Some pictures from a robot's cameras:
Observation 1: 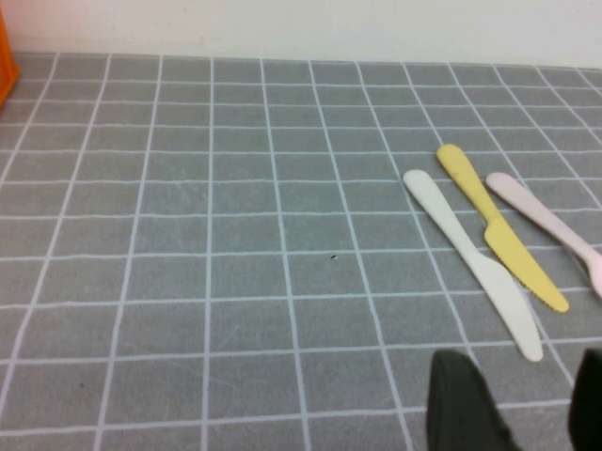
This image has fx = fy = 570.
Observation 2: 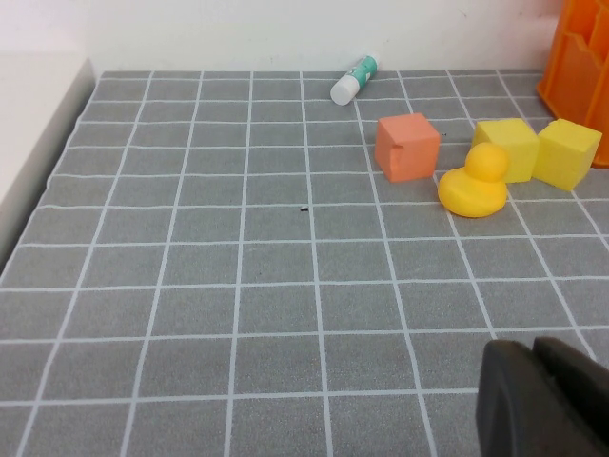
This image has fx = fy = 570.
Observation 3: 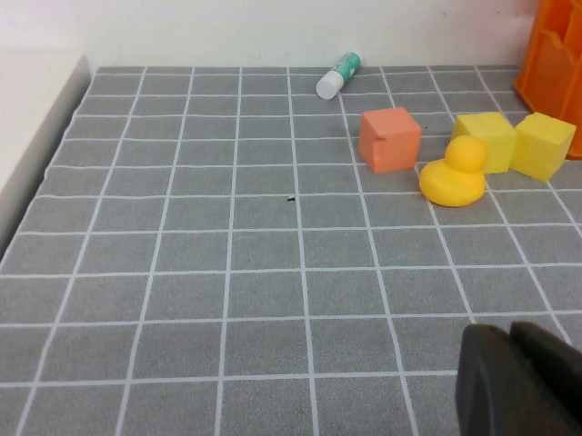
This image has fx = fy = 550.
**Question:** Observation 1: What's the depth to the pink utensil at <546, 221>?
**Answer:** approximately 396 mm

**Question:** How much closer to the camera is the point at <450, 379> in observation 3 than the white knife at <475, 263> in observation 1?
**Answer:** 60 mm

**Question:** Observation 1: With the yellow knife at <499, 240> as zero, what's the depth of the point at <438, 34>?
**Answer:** approximately 176 mm

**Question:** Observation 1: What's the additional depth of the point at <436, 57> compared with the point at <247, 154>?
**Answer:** approximately 138 mm

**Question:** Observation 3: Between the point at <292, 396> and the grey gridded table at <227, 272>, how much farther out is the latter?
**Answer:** approximately 69 mm

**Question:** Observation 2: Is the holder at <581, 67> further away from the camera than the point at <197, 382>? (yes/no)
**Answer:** yes

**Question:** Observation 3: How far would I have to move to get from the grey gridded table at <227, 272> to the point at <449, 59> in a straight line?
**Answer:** approximately 369 mm

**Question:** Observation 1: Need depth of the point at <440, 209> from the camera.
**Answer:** approximately 396 mm

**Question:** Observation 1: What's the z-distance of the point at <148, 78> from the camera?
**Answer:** approximately 513 mm

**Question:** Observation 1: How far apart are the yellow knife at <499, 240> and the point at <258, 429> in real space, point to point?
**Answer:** approximately 209 mm

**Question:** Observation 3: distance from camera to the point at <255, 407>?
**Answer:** approximately 291 mm

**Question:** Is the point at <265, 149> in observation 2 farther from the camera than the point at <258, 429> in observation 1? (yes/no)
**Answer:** yes

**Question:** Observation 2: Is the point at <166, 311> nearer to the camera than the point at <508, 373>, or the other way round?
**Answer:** the point at <508, 373>

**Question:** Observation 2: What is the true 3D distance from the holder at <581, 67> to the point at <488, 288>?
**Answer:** approximately 224 mm

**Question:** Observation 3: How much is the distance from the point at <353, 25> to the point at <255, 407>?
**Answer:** approximately 413 mm

